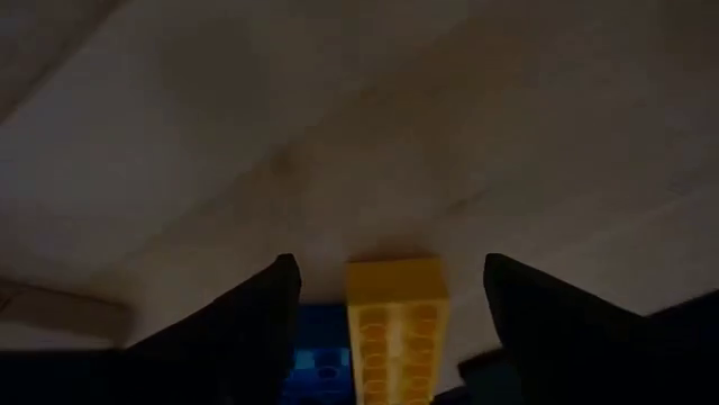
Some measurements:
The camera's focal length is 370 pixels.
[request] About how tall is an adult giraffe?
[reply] About 5 metres
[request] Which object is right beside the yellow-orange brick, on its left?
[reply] A blue studded brick is right beside it on the left.
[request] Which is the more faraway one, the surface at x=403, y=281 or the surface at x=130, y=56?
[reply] surface at x=403, y=281
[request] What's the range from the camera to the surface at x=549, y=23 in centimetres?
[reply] 8.6
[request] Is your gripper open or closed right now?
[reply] The gripper is open, with its two dark fingers apart.
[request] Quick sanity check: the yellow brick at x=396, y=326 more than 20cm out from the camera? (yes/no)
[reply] No.
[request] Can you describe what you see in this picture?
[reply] In a dim view, studded toy bricks lie on a pale wood-like surface near the two dark fingers of a gripper.
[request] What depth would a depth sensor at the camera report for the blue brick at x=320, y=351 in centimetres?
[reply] 12.6
